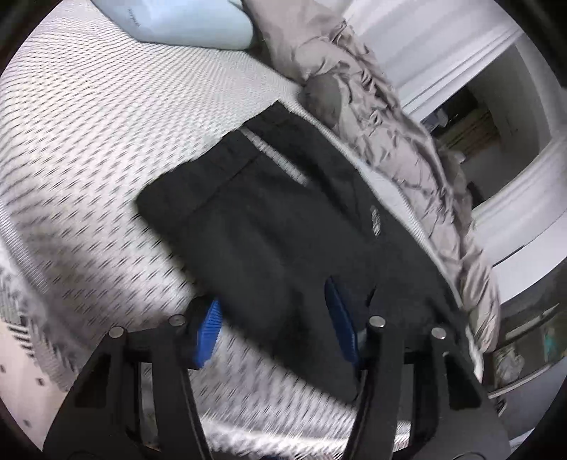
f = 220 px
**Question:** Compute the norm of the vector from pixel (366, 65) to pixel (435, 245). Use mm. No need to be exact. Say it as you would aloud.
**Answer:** Eight hundred forty-four millimetres

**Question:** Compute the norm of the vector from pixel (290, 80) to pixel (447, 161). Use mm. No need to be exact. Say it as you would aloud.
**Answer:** Nine hundred sixty-four millimetres

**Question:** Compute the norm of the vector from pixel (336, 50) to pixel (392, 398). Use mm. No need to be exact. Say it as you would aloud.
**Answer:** One thousand twenty-five millimetres

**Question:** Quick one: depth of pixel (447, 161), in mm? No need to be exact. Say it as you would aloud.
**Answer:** Nine hundred thirty millimetres

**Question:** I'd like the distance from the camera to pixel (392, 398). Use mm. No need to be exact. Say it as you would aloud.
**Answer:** Forty-one millimetres

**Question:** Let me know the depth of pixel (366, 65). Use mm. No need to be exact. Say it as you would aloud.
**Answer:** Seven hundred twenty-four millimetres

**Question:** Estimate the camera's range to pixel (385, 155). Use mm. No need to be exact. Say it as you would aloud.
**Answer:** Six hundred eighty-eight millimetres

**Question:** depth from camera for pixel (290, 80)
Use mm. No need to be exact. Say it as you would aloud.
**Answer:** Six hundred eighty-two millimetres

